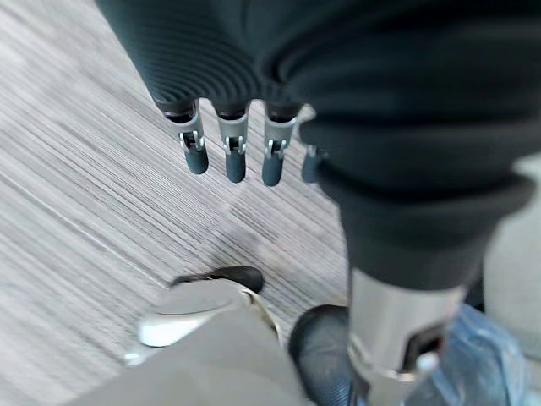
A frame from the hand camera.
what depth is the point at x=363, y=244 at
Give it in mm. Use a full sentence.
In camera coordinates, the point at x=363, y=244 has a depth of 67 millimeters.
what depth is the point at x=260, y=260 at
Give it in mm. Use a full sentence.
In camera coordinates, the point at x=260, y=260 has a depth of 524 millimeters.
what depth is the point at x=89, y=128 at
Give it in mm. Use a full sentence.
In camera coordinates, the point at x=89, y=128 has a depth of 513 millimeters.
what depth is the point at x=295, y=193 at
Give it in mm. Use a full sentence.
In camera coordinates, the point at x=295, y=193 has a depth of 552 millimeters.
